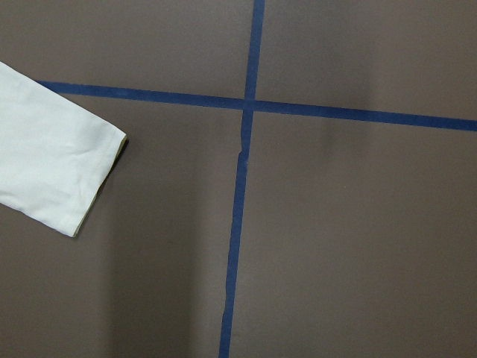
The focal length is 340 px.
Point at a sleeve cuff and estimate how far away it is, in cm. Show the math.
Location: (52, 171)
Edges: (7, 206), (64, 99)
Size in the image = sqrt((64 - 7)**2 + (206 - 99)**2) = 121 px
Actual size ~ 12.0 cm
Depth = focal length * actual size / size in the image = 340 * 12.0 / 121 = 33.7 cm
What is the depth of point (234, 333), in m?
0.340
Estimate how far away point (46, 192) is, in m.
0.335
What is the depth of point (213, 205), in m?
0.332
